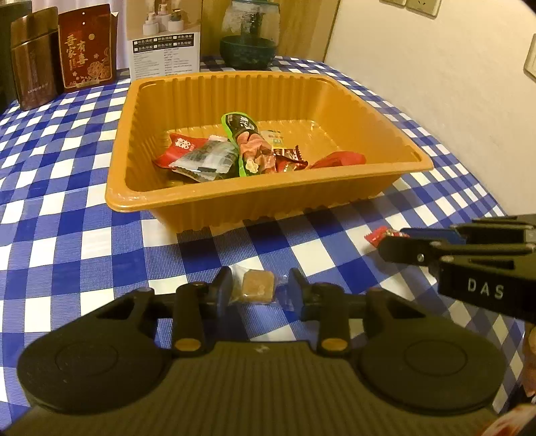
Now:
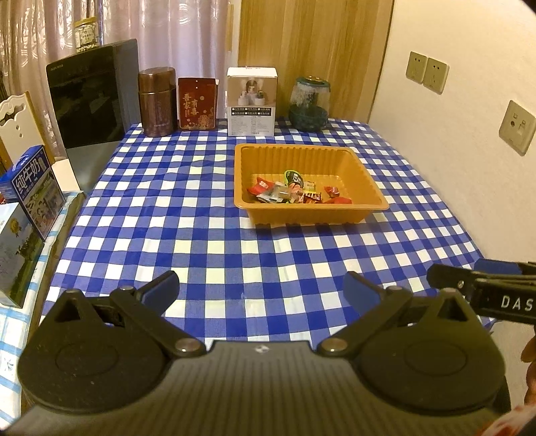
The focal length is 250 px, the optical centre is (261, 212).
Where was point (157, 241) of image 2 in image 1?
[2, 306]
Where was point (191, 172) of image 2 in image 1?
[64, 147]
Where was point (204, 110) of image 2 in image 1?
[95, 55]
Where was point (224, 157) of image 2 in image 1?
[120, 113]
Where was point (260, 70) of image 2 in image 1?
out of view
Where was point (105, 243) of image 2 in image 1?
out of view
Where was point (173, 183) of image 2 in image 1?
[33, 173]
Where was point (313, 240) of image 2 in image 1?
[312, 251]
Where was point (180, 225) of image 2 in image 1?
[33, 261]
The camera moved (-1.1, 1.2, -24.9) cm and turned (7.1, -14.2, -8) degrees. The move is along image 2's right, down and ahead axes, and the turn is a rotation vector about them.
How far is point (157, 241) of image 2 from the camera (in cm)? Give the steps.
Same point in image 1: (2, 306)
Lens distortion: too large to triangulate
Depth by eye ≈ 38.9 cm
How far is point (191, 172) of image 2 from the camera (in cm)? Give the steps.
Same point in image 1: (64, 147)
Lens distortion: too large to triangulate
Depth by eye ≈ 54.2 cm
